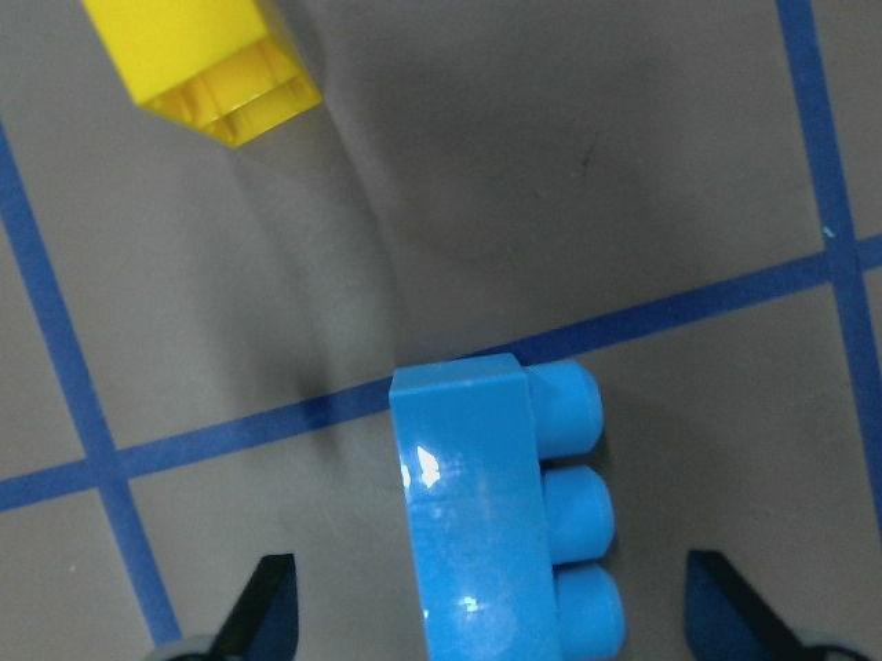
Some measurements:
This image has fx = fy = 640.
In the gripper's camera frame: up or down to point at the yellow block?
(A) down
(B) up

B

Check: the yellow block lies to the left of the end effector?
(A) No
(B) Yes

B

